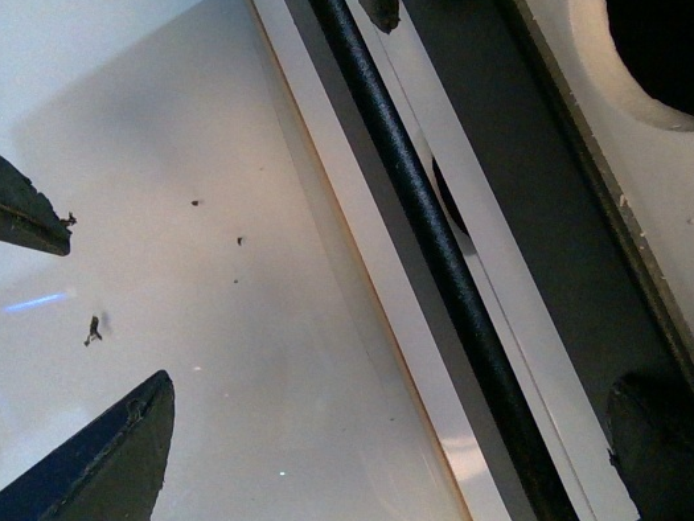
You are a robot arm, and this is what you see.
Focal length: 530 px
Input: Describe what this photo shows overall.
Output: It is a close, tilted view of a pale, shiny surface with a few small dark specks on it. A black bar runs diagonally beside white and dark grey strips, and a pale panel with a round dark hole is at the upper right. Dark, rough-edged finger-like parts poke in from the edges of the picture.
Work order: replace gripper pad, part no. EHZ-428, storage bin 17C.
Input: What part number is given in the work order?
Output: The part number is EHZ-428.
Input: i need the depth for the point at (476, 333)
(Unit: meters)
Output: 0.090 metres
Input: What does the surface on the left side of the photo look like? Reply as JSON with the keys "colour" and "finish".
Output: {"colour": "off-white", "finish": "shiny"}
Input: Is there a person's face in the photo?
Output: No, there isn't.
